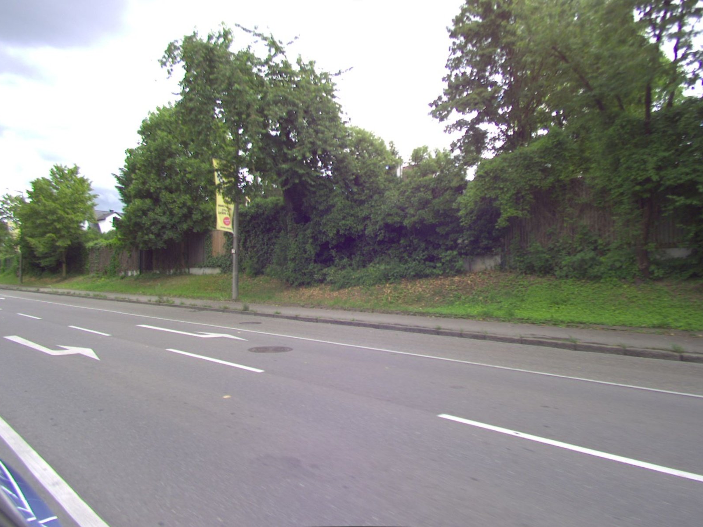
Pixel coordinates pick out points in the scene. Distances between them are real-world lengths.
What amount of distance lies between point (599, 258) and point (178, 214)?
25347mm

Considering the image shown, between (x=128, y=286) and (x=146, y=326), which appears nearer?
(x=146, y=326)

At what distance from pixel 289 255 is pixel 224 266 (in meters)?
9.41

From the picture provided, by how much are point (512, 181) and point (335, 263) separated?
9.59m

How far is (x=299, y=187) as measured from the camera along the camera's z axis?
2105 centimetres

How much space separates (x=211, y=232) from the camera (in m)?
30.3

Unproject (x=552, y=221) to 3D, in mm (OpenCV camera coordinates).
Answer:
(7036, -1406, 15132)

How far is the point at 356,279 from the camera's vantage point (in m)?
19.5

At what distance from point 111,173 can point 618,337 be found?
34.2m

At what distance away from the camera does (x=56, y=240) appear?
1795 inches

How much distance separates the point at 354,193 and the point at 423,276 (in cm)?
520

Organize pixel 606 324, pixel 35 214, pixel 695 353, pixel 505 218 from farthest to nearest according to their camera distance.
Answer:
pixel 35 214 > pixel 505 218 > pixel 606 324 > pixel 695 353

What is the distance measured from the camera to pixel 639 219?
1351 centimetres

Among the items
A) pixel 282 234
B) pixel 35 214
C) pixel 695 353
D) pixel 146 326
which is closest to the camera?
pixel 695 353

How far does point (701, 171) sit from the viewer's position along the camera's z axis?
10.2 meters

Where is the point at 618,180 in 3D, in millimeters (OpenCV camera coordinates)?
(7477, -2244, 12092)

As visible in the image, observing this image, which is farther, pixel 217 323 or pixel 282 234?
pixel 282 234

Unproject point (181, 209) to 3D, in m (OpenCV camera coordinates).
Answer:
(-11.14, -3.44, 28.96)

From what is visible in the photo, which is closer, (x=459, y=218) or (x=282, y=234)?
(x=459, y=218)

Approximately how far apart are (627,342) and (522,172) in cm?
700

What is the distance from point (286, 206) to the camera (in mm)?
23717

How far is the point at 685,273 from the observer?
12.5 m

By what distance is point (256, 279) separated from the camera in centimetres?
2501
